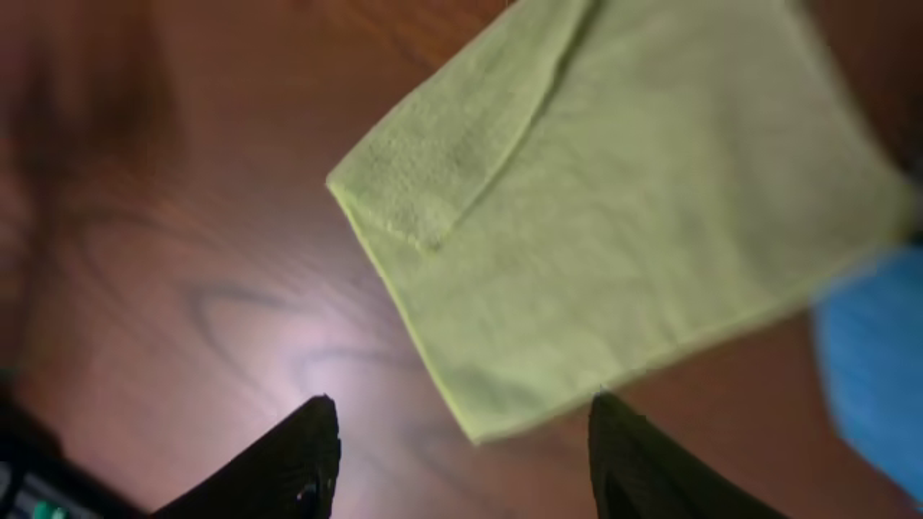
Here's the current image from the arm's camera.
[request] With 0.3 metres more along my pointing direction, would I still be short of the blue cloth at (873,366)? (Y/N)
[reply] N
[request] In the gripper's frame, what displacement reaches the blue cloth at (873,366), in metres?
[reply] right 0.226, down 0.088 and forward 0.135
